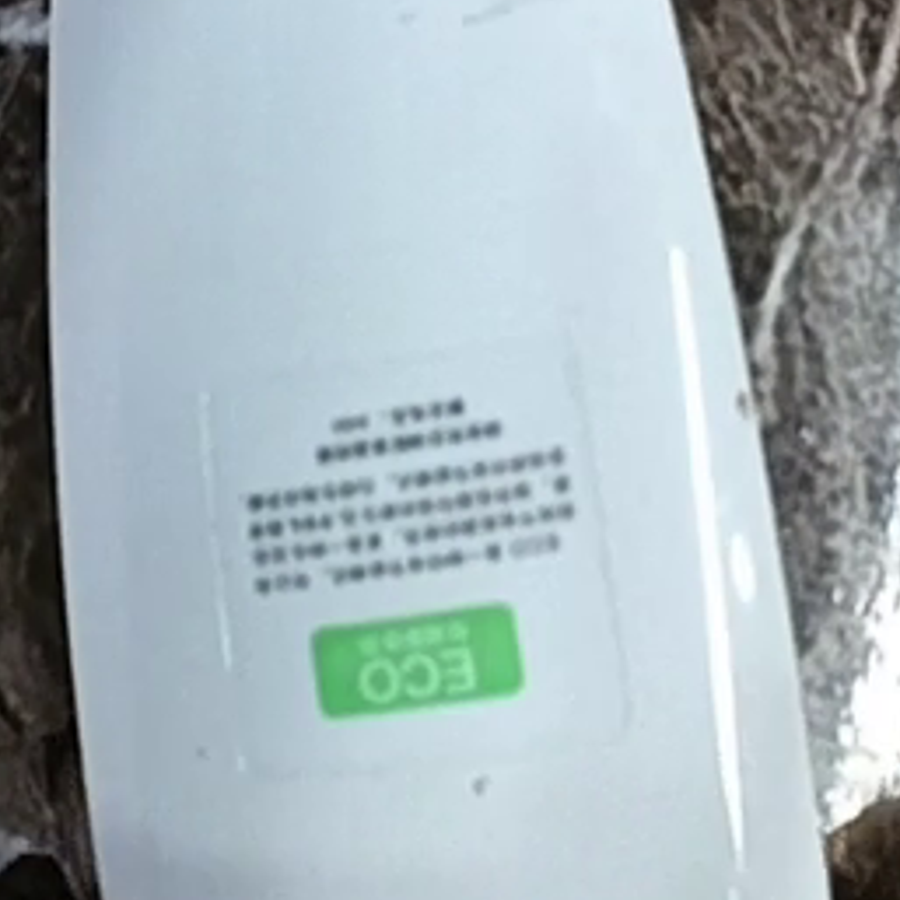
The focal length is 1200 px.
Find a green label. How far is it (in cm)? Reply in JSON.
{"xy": [383, 667], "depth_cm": 8.4}
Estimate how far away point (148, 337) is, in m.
0.092
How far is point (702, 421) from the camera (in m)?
0.089
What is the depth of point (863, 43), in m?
0.116
